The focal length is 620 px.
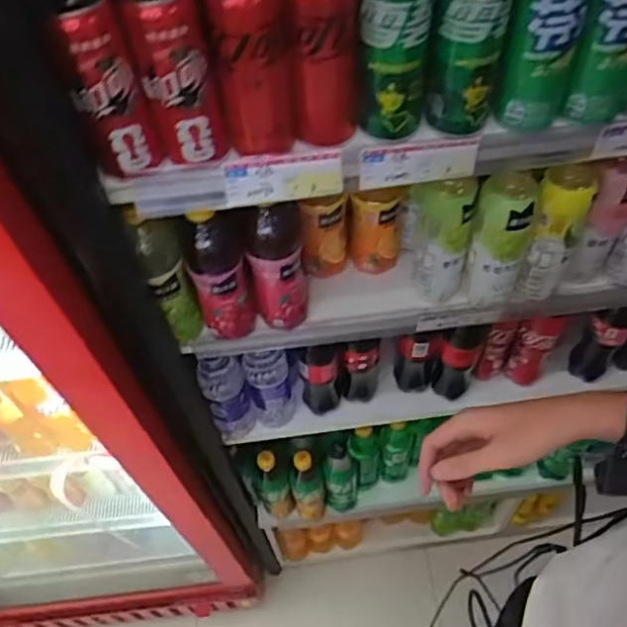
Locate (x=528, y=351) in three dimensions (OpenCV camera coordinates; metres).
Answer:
(0.319, 0.057, 0.916)

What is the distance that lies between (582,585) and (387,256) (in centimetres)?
42.7

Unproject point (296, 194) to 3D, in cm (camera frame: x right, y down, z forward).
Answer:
(-1.5, -10.8, 58.1)

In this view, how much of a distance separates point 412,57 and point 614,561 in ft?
1.540

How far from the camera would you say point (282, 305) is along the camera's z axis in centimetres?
72.4

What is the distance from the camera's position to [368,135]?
571 mm

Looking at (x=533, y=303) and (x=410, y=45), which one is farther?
(x=533, y=303)

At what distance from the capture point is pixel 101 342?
0.607 m

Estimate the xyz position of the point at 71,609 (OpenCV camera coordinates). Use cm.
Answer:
(-54.2, 66.4, 135.9)

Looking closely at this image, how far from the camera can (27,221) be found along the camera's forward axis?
506 mm

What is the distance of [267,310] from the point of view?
2.411 ft

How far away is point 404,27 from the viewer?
0.489 meters

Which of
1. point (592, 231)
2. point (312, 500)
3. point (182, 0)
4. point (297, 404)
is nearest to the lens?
point (182, 0)

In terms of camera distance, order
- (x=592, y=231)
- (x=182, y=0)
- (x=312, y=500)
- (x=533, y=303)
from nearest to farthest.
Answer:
1. (x=182, y=0)
2. (x=592, y=231)
3. (x=533, y=303)
4. (x=312, y=500)

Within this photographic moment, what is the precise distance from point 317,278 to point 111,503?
0.657 meters

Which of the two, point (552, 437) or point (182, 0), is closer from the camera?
point (182, 0)

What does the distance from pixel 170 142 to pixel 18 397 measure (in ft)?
1.538

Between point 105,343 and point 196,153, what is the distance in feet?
0.683

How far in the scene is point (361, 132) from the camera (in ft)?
1.867

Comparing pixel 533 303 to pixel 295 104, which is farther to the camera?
pixel 533 303

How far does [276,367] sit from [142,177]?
1.271ft

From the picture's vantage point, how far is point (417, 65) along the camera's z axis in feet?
1.713

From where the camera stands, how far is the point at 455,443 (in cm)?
56.7
